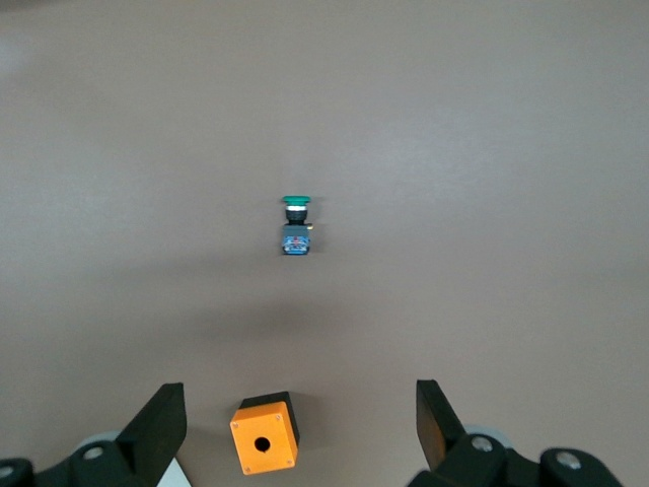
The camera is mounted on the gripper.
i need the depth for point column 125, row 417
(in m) Approx. 0.591m
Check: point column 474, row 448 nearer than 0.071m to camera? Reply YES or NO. NO
